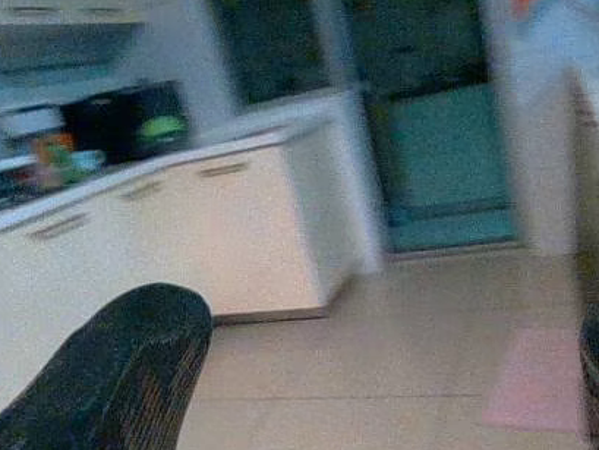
Between the point at column 88, row 446 and the point at column 201, row 342, the nearer to the camera turns out to be the point at column 88, row 446.
Looking through the camera, the point at column 66, row 433 is about 62 mm away.
From the point at column 147, row 425 to the point at column 21, row 443 it is 18 mm.
From the look of it, the point at column 188, row 374 is 94 mm from the camera.
